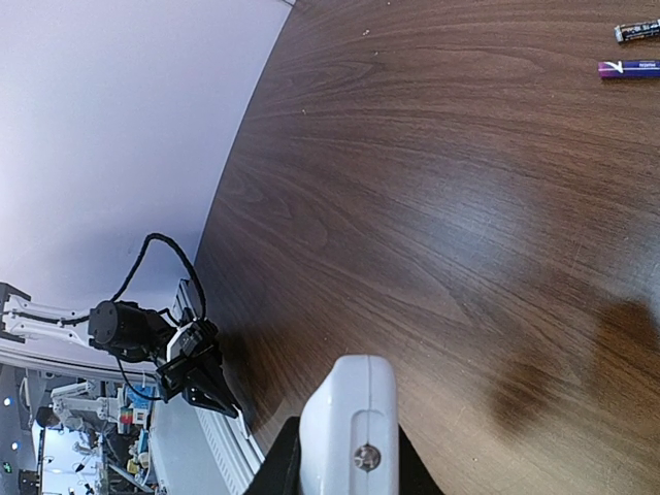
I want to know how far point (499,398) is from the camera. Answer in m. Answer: 0.183 m.
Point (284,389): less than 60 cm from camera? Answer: Yes.
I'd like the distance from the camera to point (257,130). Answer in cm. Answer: 59.7 cm.
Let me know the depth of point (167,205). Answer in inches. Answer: 27.7 in.
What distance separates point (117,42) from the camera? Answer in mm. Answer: 537 mm.
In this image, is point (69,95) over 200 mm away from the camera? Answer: Yes.
